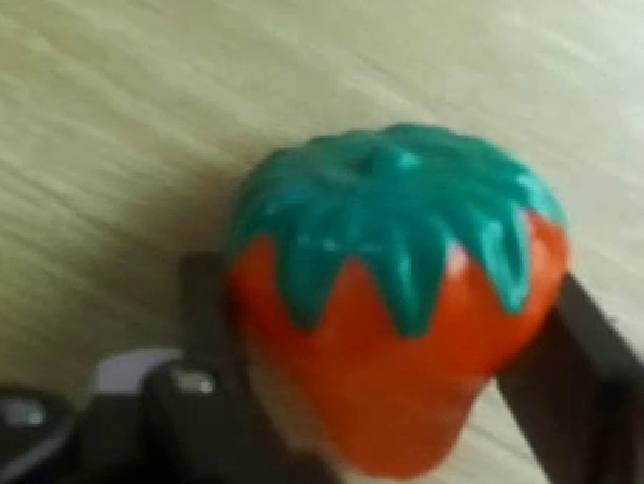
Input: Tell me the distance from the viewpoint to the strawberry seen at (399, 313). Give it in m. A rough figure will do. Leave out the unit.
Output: 0.14
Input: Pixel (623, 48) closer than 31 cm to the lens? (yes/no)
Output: Yes
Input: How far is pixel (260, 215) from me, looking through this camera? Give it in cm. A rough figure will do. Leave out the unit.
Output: 15
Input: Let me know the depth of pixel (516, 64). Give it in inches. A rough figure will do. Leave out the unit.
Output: 7
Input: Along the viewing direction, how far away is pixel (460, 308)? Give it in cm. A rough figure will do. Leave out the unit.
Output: 14
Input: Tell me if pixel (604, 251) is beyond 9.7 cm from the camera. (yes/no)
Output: Yes
